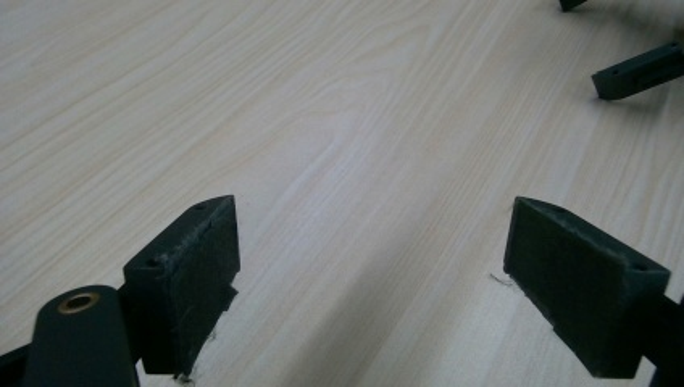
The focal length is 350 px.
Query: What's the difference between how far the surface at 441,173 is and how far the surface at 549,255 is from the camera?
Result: 115 mm
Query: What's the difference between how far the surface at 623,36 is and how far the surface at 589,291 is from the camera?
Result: 194 mm
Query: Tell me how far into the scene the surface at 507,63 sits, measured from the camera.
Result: 244 mm
